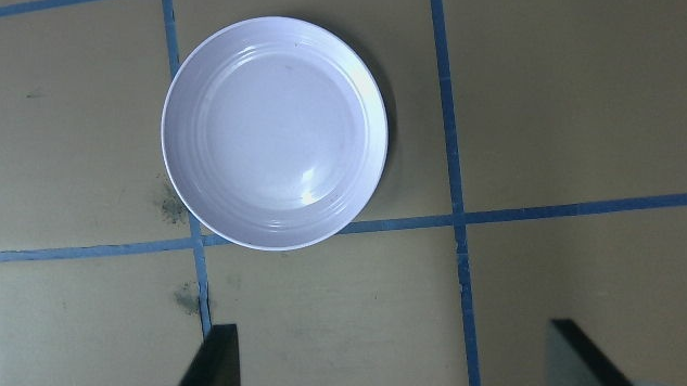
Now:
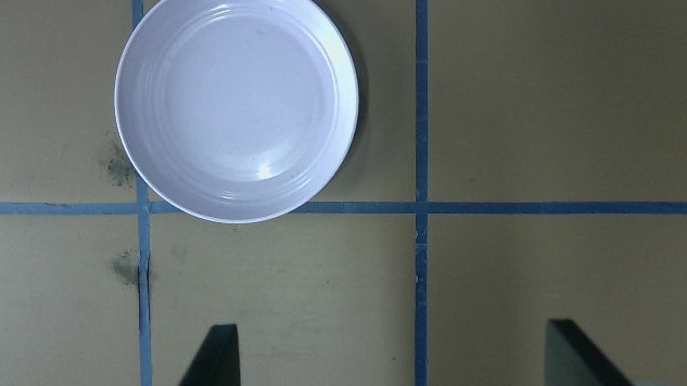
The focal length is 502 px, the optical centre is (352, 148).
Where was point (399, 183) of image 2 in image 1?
[435, 197]
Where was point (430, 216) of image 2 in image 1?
[468, 226]
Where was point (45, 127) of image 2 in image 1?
[102, 175]
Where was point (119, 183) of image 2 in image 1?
[174, 221]
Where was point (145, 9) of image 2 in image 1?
[181, 58]
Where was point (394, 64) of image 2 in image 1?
[418, 84]
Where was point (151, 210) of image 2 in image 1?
[205, 243]
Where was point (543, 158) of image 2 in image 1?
[574, 160]
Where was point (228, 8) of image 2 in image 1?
[256, 48]
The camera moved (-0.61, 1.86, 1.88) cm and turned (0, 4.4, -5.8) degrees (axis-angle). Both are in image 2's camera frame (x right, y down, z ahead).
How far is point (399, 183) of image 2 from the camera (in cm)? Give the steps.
Same point in image 1: (435, 197)
Lens distortion: small
Without the rotation = (435, 197) rotated by (0, -4.4, 5.8) degrees = (391, 203)
Parallax in y = 203 - 183 = 20 px
Pixels from centre = 203 - 148 = 55 px
Depth = (focal length * move down - pixels from centre * move ahead) / parallax = (502 * 1.86 - 55 * 1.88) / 20 = (933.72 - 103.4) / 20 = 830.32 / 20 = 41.5 cm
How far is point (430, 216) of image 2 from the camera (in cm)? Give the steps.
Same point in image 1: (468, 226)
Lens distortion: small
Without the rotation = (468, 226) rotated by (0, -4.4, 5.8) degrees = (420, 234)
Parallax in y = 234 - 216 = 18 px
Pixels from centre = 234 - 148 = 86 px
Depth = (focal length * move down - pixels from centre * move ahead) / parallax = (502 * 1.86 - 86 * 1.88) / 18 = (933.72 - 161.68) / 18 = 772.04 / 18 = 42.9 cm
